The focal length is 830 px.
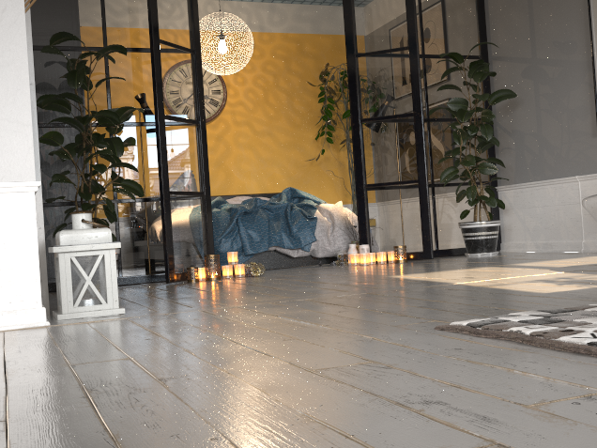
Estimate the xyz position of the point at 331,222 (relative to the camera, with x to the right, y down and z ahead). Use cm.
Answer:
(30, -2, 750)

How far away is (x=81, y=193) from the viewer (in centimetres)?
557

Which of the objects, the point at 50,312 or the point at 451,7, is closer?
the point at 50,312

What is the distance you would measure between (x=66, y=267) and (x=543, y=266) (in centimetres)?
278

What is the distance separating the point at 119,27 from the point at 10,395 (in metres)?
4.97

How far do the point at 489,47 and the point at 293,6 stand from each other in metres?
3.04

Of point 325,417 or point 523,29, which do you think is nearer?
point 325,417

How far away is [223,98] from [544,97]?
12.9ft

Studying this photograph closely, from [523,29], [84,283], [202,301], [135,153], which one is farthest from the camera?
[523,29]

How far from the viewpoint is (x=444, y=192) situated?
7.30m

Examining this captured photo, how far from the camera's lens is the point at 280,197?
7826 millimetres

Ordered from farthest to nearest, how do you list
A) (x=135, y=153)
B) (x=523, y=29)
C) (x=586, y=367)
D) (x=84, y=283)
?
(x=523, y=29), (x=135, y=153), (x=84, y=283), (x=586, y=367)

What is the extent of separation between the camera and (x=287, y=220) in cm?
735

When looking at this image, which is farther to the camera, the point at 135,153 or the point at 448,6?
the point at 448,6

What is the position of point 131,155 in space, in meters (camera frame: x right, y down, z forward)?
(-1.26, -0.52, 6.43)

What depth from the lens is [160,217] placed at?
21.3 ft

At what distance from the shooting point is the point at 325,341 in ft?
7.72

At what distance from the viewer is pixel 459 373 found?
1.70 metres

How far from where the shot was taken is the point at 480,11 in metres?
7.47

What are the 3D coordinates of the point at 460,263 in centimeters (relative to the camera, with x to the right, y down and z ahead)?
(118, 29, 601)

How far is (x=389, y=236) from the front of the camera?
22.7 ft

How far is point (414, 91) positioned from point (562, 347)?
16.8 ft

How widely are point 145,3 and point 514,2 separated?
3.09m
